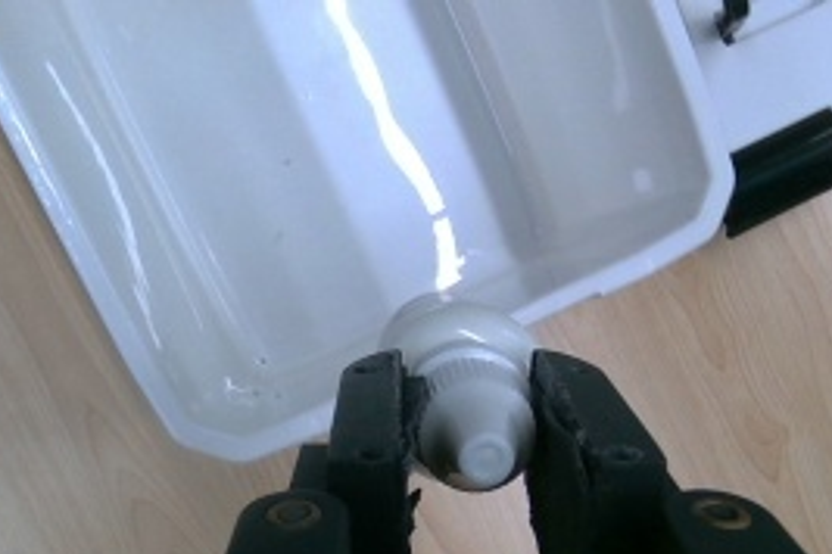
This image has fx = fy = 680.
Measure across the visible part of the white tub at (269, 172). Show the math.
True size ~ 17.9 cm
Edges: (57, 230), (712, 230)
Size in the image = 712 - 57 = 655 px
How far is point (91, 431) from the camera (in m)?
0.297
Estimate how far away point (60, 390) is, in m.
0.294
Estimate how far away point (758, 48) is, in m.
0.310
